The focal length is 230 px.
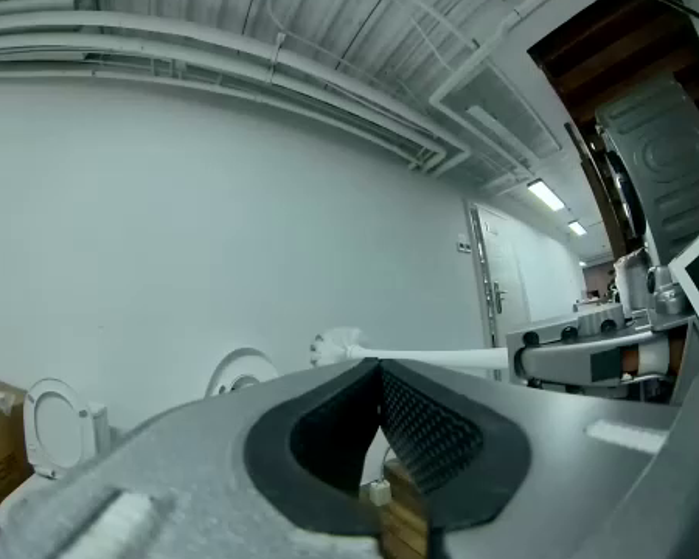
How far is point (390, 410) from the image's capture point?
0.098 meters

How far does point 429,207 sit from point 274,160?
1357 mm

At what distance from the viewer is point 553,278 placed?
10.576 ft

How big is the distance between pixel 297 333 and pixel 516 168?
2650 millimetres

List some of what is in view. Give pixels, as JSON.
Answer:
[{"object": "brush", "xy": [410, 356]}]

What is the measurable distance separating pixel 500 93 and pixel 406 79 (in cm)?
78.5

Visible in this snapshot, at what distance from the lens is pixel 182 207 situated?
41.86 inches

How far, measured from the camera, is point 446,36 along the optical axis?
0.951 metres

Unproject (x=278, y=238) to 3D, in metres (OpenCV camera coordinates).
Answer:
(-0.403, -0.227, 1.293)

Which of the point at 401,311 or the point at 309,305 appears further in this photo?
the point at 401,311

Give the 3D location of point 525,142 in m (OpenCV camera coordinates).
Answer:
(1.738, -1.330, 1.687)

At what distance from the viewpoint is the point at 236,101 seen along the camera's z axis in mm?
1248

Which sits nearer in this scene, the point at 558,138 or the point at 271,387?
the point at 271,387

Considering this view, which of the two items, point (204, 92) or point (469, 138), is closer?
point (204, 92)

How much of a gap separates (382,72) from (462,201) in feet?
4.966

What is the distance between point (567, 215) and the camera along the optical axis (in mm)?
2967

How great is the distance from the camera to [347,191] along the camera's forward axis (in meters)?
1.557

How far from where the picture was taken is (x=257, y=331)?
117.2cm
